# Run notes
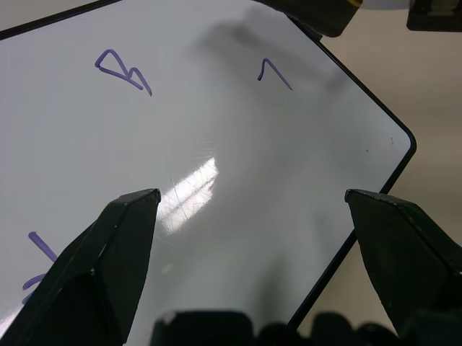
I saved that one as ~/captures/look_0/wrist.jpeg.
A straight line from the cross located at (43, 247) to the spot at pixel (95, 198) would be 3 cm long.
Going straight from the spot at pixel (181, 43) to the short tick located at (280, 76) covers 7 cm.
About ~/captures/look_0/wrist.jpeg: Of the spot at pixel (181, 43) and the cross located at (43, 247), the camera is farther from the spot at pixel (181, 43).
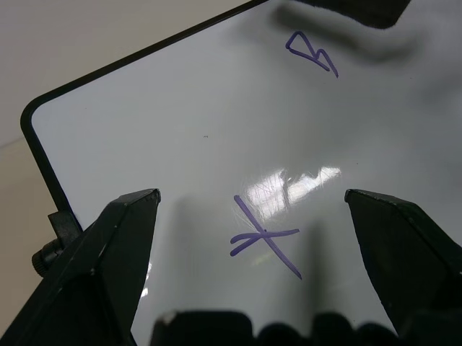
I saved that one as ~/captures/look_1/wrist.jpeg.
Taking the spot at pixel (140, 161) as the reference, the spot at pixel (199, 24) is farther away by 4 cm.
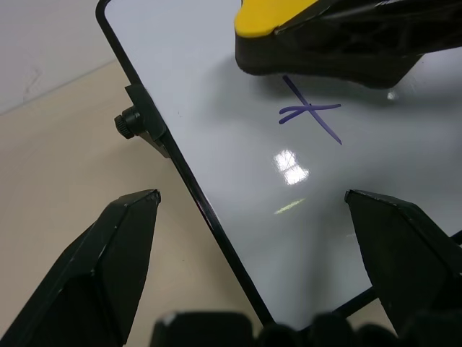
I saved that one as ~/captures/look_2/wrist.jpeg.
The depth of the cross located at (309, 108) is 13 cm.
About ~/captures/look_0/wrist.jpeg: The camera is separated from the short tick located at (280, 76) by 19 cm.
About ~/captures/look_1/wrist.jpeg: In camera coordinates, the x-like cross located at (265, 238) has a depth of 12 cm.
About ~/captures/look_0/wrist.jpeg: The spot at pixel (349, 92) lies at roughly 20 cm from the camera.
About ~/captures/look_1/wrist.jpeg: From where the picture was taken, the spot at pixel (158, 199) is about 12 cm away.
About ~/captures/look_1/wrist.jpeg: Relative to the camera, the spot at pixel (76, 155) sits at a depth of 13 cm.
